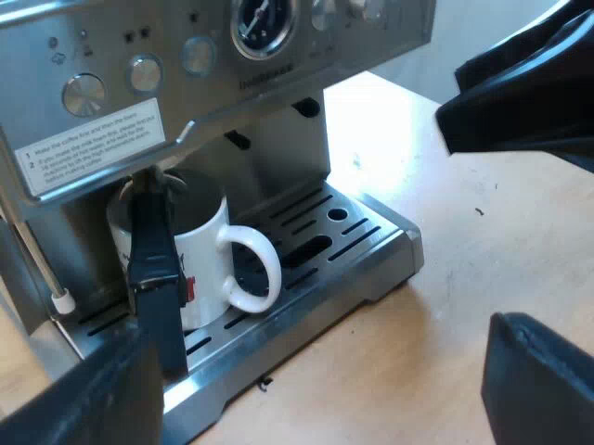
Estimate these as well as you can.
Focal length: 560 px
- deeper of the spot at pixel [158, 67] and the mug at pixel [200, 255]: The mug at pixel [200, 255].
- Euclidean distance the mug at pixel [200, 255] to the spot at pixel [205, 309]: 5.6 centimetres.
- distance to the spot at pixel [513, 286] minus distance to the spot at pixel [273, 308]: 9.9 centimetres.
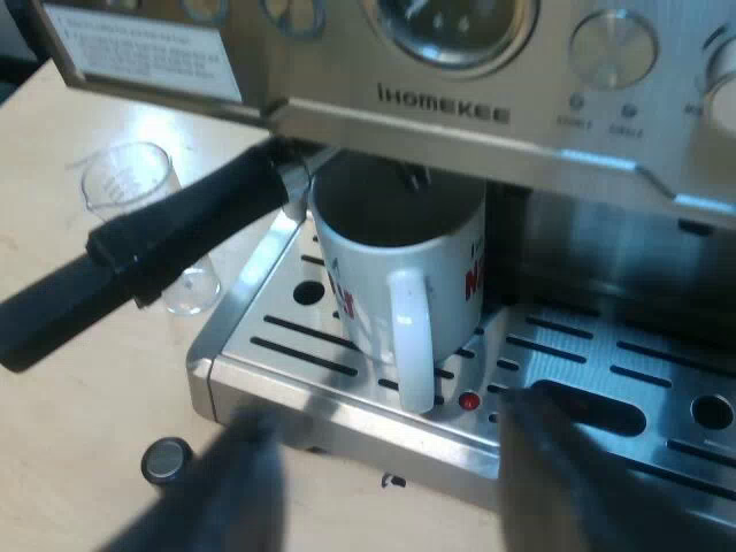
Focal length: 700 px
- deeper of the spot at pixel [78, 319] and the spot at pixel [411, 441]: The spot at pixel [411, 441].
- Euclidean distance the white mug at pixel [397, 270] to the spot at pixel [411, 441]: 9.7 centimetres.
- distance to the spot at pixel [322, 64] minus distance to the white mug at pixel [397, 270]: -10.2 centimetres.
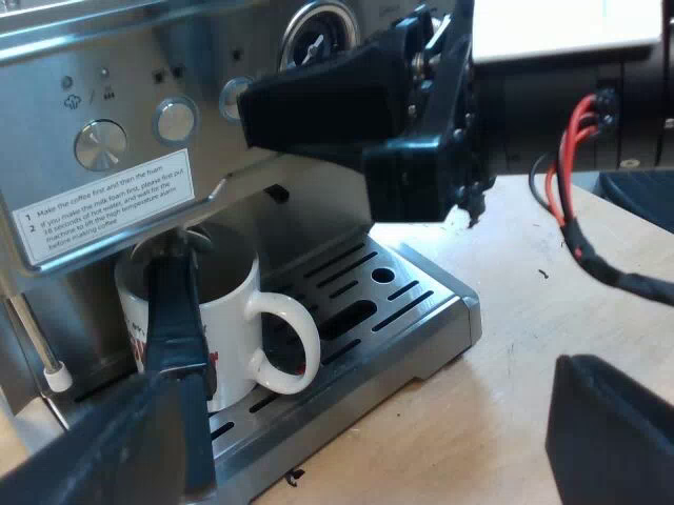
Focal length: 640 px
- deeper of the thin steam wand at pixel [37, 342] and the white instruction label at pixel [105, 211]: The thin steam wand.
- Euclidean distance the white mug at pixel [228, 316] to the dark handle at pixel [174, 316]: 8.6 centimetres.
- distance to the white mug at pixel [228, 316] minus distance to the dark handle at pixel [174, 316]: 8.5 centimetres.
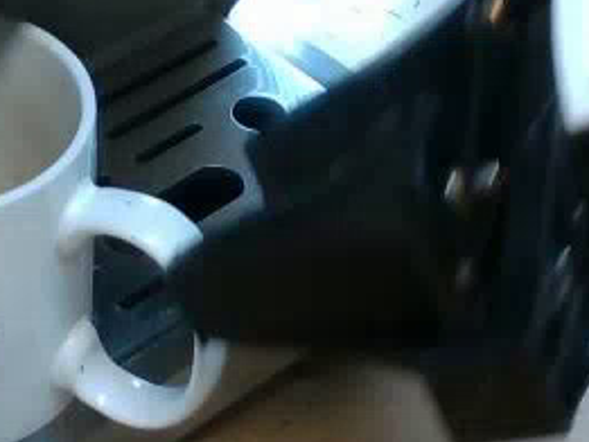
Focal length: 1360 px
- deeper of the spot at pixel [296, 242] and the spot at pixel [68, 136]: The spot at pixel [68, 136].
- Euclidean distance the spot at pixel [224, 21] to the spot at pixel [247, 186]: 9.2 centimetres.
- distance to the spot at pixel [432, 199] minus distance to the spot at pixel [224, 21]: -27.5 centimetres.
